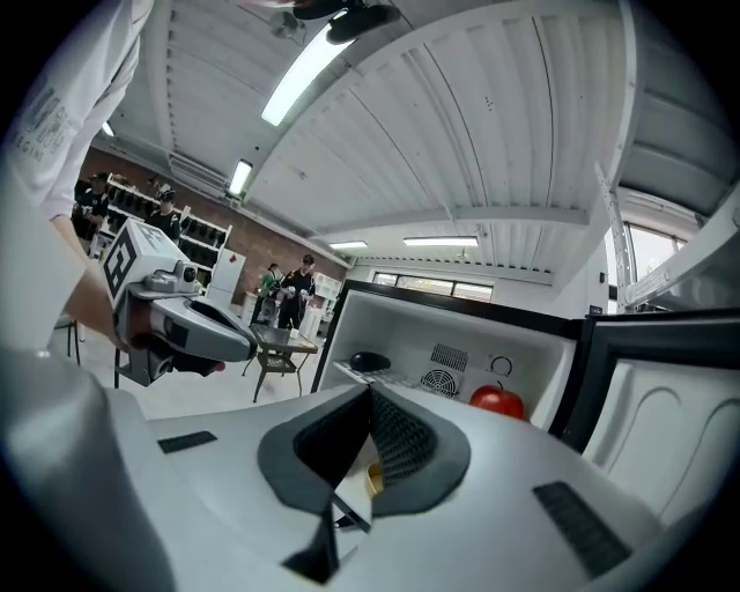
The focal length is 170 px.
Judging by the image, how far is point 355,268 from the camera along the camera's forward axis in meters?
5.166

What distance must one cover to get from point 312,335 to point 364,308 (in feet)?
15.721

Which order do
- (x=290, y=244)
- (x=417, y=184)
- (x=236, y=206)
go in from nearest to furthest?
(x=417, y=184)
(x=236, y=206)
(x=290, y=244)

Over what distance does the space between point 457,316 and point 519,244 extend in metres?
3.142

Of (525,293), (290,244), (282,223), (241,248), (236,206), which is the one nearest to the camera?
(525,293)

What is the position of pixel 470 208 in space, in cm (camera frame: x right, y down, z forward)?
(130.5, -113.7, 199.2)

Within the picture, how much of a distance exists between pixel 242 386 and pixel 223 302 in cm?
240.0

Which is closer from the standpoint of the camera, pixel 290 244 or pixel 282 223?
pixel 282 223

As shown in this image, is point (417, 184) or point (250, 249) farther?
point (250, 249)

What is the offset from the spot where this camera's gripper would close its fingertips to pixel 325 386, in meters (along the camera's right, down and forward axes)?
(-0.093, 0.149, 0.243)

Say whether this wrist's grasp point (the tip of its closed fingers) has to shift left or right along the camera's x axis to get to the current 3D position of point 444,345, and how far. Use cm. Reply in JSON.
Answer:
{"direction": "right", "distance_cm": 19.0}

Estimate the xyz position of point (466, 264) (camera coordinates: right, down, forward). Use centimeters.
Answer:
(214.6, -68.7, 361.7)

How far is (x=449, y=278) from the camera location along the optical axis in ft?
12.532

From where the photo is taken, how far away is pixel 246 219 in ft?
11.624

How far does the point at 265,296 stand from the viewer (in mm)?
3522

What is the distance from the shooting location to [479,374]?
33.8cm

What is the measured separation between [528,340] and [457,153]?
197.1 centimetres

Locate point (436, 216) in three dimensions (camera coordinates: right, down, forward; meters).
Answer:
(0.935, -1.117, 2.295)

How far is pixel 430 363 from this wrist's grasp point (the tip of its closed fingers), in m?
0.367

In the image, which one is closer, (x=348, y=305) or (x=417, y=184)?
(x=348, y=305)

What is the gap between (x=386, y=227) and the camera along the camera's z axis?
2.891m

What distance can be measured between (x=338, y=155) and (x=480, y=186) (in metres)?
1.750

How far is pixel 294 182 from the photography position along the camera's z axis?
2550 millimetres

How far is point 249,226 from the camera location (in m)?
3.616

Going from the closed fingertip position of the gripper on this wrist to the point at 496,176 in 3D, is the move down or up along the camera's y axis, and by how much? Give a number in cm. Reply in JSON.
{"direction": "up", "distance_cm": 129.8}

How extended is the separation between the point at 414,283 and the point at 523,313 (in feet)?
14.023

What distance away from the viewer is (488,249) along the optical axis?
2.760 meters
